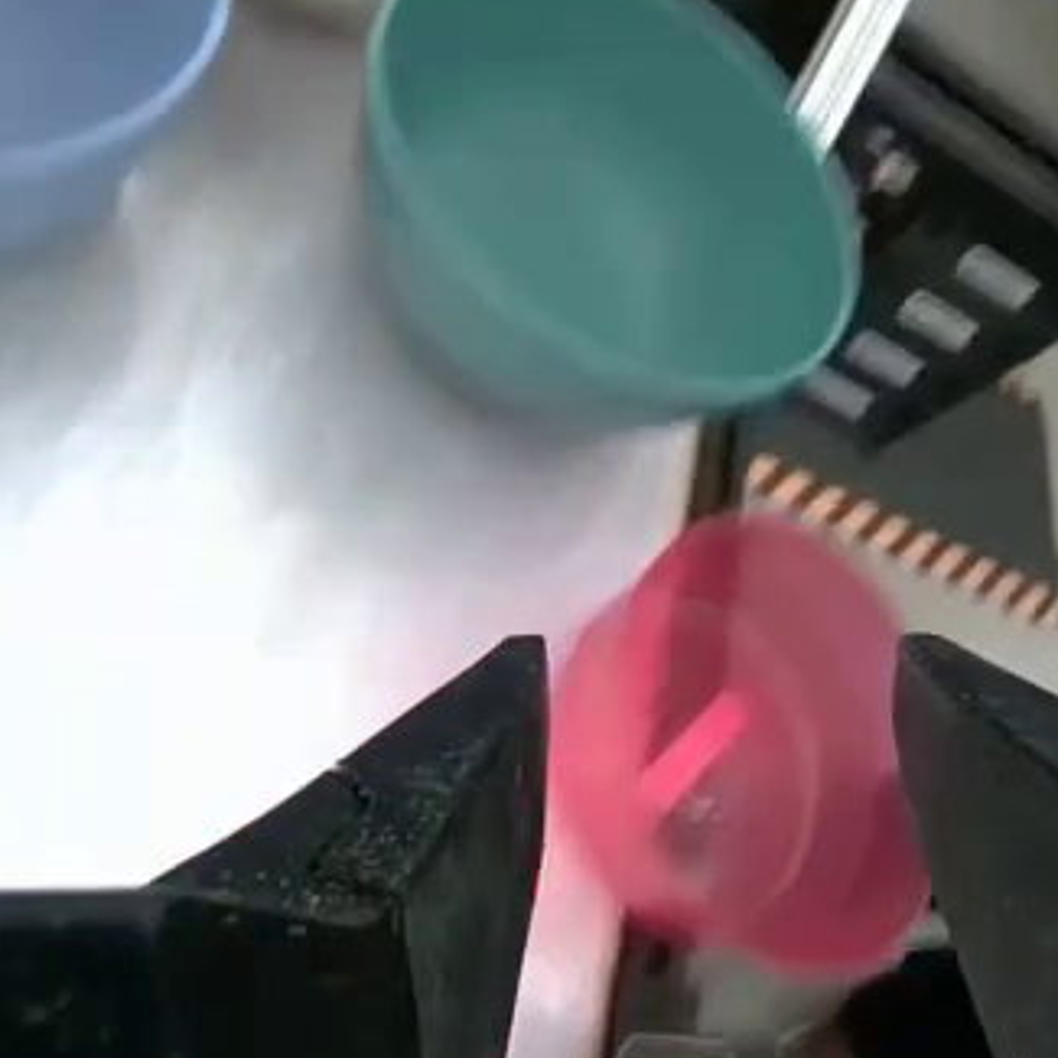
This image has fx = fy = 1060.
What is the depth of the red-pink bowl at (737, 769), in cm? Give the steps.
Physical size ≈ 12.2 cm
Edges: (702, 523), (754, 959)
Size in pixels = √((754 - 702)² + (959 - 523)²) = 439 px
Distance = focal length · physical size / size in pixels = 1060 · 12.2 / 439 = 29.5 cm
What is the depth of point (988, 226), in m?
0.543
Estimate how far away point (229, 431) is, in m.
0.281
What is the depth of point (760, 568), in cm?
32.5
